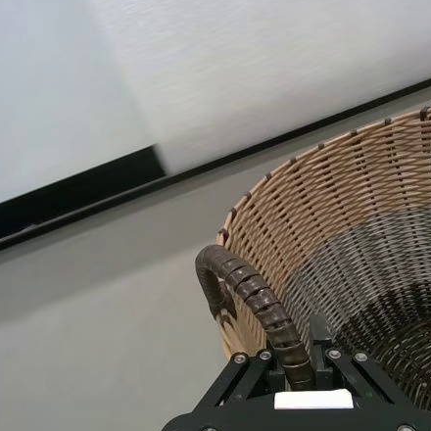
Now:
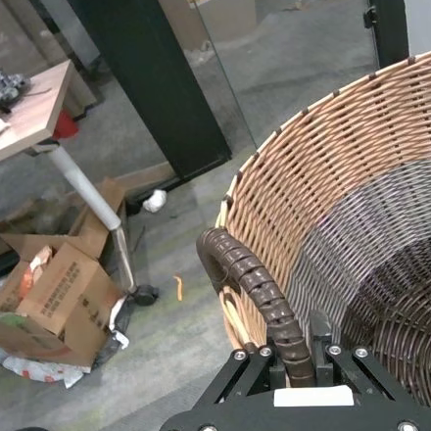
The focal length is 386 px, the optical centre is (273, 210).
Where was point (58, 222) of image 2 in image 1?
hidden
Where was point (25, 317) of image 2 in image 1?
out of view
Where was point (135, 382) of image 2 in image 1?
out of view
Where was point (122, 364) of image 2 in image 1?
out of view
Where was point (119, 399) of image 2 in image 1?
out of view
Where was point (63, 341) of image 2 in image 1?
out of view
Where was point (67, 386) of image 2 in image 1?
out of view
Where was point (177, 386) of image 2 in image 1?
out of view
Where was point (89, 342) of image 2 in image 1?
out of view
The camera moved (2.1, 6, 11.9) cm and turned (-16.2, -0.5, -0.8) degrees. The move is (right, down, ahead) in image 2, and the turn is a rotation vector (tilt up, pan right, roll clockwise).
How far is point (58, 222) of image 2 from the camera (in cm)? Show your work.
Same point in image 1: hidden, so can't triangulate
Estimated depth: about 189.8 cm
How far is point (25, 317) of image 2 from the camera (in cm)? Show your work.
Same point in image 1: out of view, so can't triangulate
Estimated depth: about 108.7 cm
